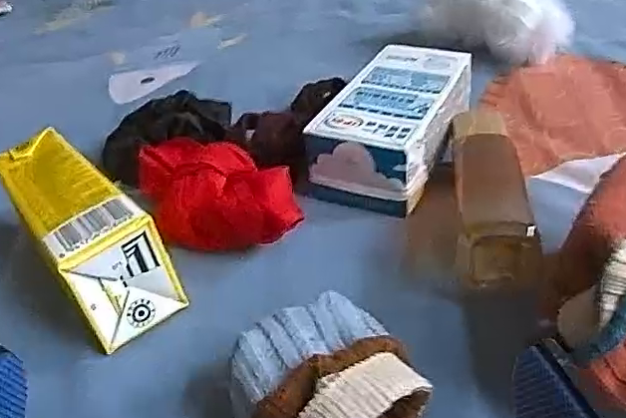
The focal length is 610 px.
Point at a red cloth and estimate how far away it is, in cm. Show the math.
Pixel: (215, 198)
Opposite edges: (220, 142), (220, 250)
Size in the image = 250 - 142 = 108 px
True size: about 5.0 cm
Depth = focal length * true size / size in the image = 610 * 5.0 / 108 = 28.2 cm
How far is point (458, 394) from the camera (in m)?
0.186
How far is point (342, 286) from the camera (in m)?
0.240
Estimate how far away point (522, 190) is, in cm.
22.2
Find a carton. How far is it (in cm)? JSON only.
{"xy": [376, 140], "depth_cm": 26.2}
